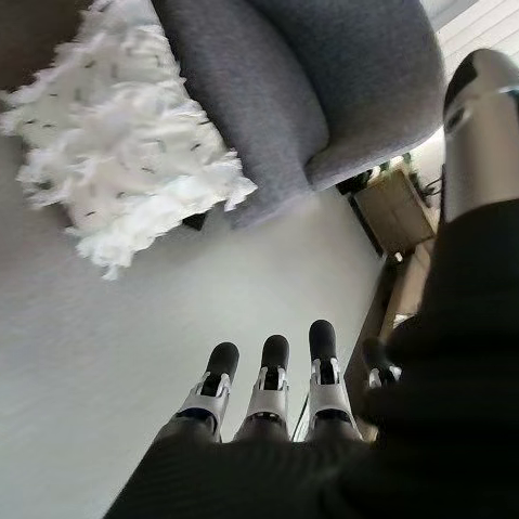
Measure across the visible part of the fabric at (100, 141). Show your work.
Physical size ≈ 38.6 cm
Opposite edges: (24, 185), (186, 93)
Size in the image = √((186 - 24)² + (185 - 93)²) = 186 px
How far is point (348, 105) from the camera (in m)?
1.106
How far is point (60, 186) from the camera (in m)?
0.655
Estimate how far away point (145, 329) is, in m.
0.777
